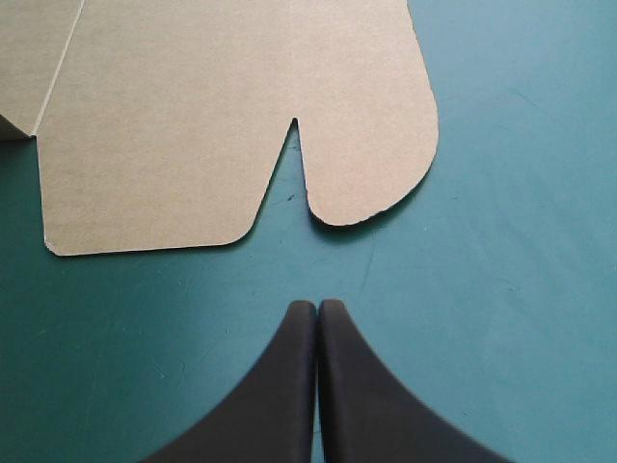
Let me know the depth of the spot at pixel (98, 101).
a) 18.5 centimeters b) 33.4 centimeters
b)

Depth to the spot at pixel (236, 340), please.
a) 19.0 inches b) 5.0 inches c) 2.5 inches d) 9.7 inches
d)

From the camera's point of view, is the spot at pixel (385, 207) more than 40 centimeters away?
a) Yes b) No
b)

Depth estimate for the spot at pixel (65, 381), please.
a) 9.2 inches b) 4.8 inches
a)

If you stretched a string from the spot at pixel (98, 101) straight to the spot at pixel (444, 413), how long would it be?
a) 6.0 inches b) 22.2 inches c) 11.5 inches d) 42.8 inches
c)

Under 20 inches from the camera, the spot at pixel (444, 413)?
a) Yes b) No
a)

